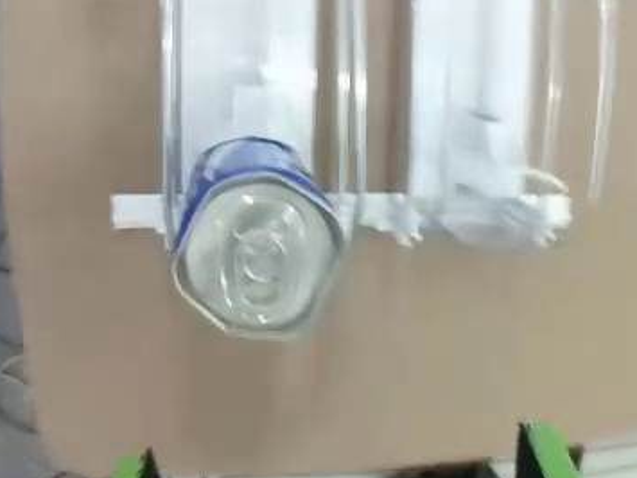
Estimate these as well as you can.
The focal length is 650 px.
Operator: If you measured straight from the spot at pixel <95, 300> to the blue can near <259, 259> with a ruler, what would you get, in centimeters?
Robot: 17.4 cm
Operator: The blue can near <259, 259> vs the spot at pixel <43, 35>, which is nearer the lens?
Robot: the blue can near <259, 259>
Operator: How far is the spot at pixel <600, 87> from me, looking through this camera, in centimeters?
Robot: 34.4 cm
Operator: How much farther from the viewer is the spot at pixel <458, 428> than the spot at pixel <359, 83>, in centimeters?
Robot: 6.7 cm
